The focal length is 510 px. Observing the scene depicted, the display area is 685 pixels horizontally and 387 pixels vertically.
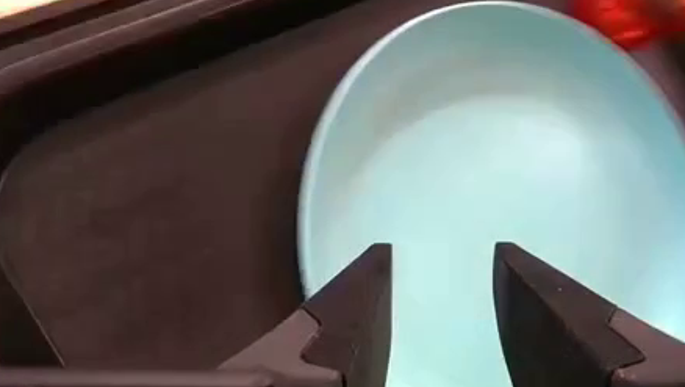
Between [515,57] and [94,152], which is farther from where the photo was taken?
[515,57]

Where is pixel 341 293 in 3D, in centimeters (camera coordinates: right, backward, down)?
(0.0, -8.0, 1.6)

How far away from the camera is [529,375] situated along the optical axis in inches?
3.25

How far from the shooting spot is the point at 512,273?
0.089m

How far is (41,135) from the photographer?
228 mm

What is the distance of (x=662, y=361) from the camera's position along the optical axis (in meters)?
0.056

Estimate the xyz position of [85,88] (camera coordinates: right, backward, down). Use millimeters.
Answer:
(-109, -228, -45)

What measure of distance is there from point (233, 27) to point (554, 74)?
7.45 inches

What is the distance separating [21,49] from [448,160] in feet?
0.651

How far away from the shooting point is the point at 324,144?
0.224 meters

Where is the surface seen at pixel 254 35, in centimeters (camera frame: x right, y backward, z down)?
(-4.4, -26.0, -8.0)

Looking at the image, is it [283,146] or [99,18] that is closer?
[99,18]

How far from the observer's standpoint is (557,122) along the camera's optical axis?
302 millimetres

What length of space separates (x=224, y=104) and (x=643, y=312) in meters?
0.267

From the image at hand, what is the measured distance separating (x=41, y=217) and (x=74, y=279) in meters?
0.029

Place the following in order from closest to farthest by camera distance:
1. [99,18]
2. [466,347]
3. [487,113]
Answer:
[99,18], [466,347], [487,113]

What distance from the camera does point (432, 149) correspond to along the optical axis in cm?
27.2

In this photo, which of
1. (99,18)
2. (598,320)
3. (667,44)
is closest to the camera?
(598,320)

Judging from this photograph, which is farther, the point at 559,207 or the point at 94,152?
the point at 559,207

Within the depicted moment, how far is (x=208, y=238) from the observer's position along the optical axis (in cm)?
24.0

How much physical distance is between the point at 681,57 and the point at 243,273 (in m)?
0.348

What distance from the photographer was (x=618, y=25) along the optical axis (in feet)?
1.032
